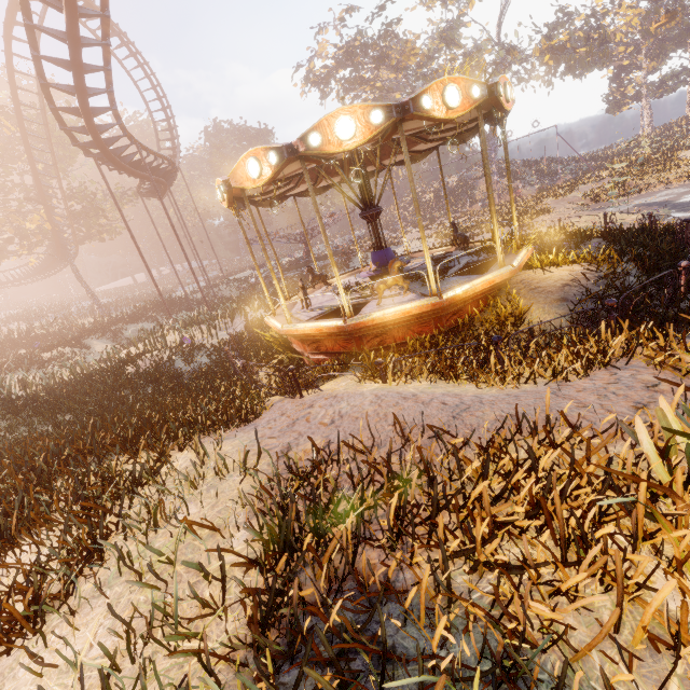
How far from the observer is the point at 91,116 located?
13453 mm

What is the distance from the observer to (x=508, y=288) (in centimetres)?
821

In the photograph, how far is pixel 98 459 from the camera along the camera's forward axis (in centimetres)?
502

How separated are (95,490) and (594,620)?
4984 millimetres

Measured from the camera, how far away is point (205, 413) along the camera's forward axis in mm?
6125

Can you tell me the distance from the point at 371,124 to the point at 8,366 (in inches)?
896

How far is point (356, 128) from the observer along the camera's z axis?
6.06 metres

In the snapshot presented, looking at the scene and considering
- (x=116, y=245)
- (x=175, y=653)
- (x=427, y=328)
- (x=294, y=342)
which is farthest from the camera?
(x=116, y=245)

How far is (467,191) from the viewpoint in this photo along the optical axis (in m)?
47.8

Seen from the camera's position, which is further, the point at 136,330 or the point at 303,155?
the point at 136,330

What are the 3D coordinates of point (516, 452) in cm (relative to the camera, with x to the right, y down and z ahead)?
(142, 88, 284)

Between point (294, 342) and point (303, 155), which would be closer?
point (303, 155)

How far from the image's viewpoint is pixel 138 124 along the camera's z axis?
243 ft

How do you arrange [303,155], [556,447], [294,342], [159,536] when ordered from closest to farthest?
[556,447], [159,536], [303,155], [294,342]

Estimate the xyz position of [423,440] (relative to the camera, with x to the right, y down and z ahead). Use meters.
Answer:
(0.87, 1.07, 3.85)

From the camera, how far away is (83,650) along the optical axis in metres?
2.37

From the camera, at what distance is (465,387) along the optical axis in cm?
542

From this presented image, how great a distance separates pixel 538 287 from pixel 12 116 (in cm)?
3968

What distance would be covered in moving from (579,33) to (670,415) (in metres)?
75.0

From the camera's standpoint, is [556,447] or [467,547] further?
[556,447]

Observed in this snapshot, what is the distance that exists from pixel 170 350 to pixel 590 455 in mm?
13317

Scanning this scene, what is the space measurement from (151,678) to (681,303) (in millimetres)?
8916

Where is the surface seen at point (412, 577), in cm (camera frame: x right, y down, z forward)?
(44, 153, 228)
